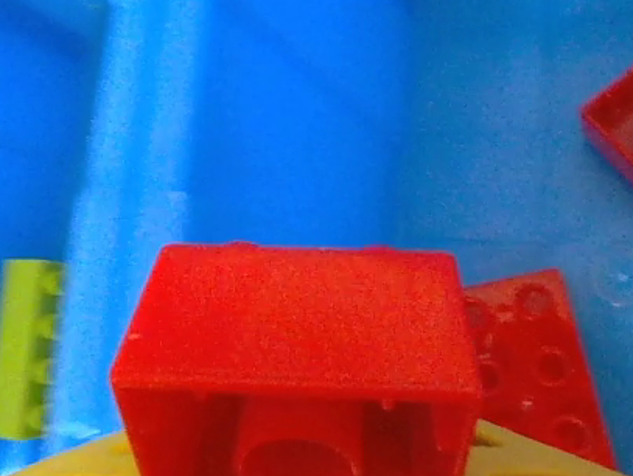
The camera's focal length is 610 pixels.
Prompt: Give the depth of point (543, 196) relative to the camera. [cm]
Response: 17.8 centimetres

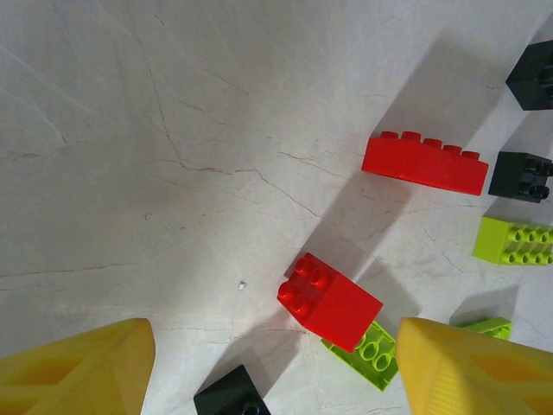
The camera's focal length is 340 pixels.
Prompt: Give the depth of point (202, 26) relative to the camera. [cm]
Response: 14.5 centimetres

